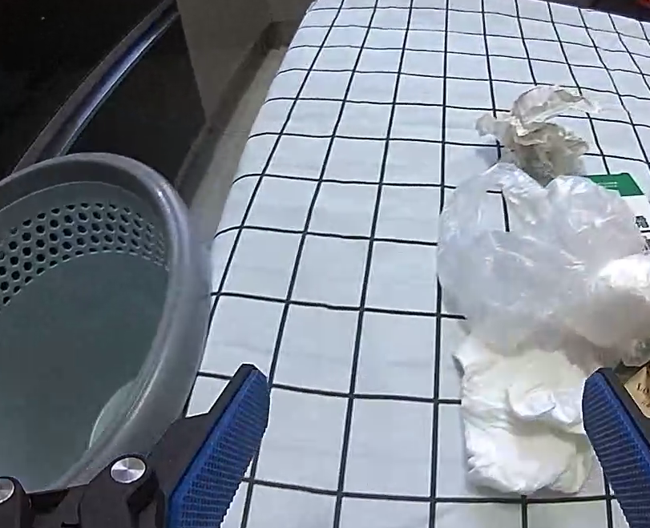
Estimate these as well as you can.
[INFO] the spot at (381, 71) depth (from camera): 39 cm
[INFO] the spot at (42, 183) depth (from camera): 33 cm
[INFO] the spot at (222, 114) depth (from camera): 107 cm
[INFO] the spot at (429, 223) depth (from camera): 28 cm
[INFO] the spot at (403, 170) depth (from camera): 31 cm
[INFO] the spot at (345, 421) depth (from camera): 21 cm
